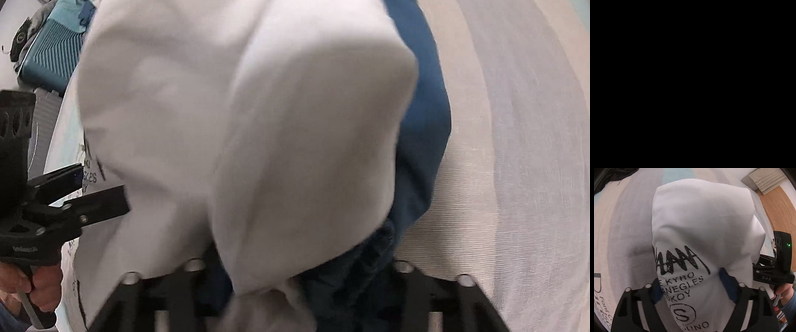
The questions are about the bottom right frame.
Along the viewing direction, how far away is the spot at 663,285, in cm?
Roughly 7.0 cm.
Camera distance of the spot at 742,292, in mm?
Roughly 59 mm.
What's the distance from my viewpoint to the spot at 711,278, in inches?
Roughly 3.5 in.
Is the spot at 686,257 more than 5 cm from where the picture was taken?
Yep.
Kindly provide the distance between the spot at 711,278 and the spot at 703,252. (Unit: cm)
Roughly 3.2 cm.
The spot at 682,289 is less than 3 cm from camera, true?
Nope.
